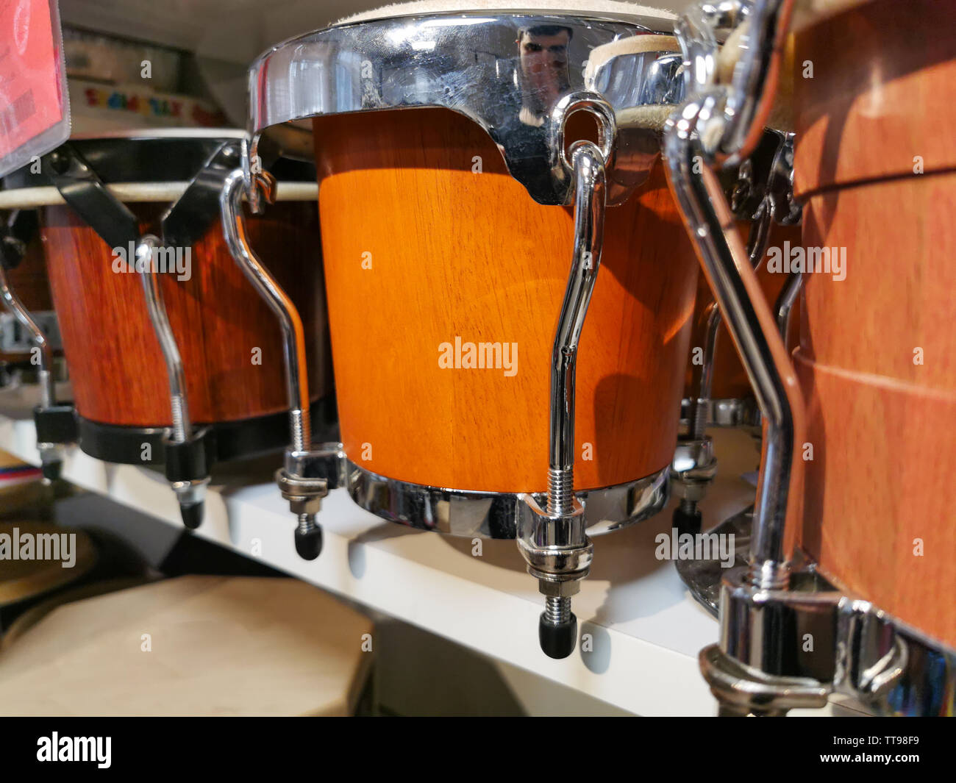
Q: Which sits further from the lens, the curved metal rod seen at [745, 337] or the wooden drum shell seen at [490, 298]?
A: The wooden drum shell
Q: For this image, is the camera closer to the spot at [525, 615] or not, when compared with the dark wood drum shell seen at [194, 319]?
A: Yes
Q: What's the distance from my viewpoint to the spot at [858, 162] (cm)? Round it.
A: Approximately 26 cm
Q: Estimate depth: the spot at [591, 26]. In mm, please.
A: Approximately 330 mm
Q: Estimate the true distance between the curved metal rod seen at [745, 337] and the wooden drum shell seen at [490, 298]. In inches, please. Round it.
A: Approximately 5 in
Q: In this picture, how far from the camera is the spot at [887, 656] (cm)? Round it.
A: Approximately 27 cm
